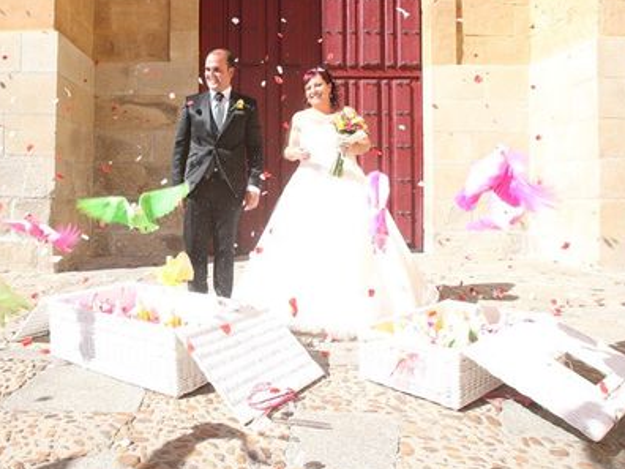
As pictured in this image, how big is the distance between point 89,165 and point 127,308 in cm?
415

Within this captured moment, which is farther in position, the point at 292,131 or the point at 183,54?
the point at 183,54

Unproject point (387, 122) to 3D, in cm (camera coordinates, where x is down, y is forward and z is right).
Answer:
(-156, 765, 101)

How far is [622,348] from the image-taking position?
3661 millimetres

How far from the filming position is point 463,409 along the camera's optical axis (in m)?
2.60

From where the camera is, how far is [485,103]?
290 inches

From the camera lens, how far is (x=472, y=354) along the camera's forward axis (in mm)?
2591

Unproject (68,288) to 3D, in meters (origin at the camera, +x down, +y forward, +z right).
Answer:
(0.50, 4.90, -2.27)

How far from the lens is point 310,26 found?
24.4 feet

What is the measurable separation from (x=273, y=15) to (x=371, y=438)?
6.42m

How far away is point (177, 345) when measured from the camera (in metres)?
2.51

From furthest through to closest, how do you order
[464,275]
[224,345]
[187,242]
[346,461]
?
[464,275], [187,242], [224,345], [346,461]

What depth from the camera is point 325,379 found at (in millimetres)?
2870

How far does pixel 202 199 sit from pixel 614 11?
5221mm

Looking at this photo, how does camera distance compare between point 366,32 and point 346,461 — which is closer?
point 346,461

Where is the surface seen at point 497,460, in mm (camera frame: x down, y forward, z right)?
(805, 2176, 653)

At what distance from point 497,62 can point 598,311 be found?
154 inches

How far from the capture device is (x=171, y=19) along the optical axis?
677cm

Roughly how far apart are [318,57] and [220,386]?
5.97 m

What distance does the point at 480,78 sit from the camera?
7333 mm

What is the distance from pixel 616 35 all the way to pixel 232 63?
467 centimetres

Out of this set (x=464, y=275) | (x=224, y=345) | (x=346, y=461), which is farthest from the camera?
(x=464, y=275)

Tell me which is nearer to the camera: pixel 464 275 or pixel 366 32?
pixel 464 275
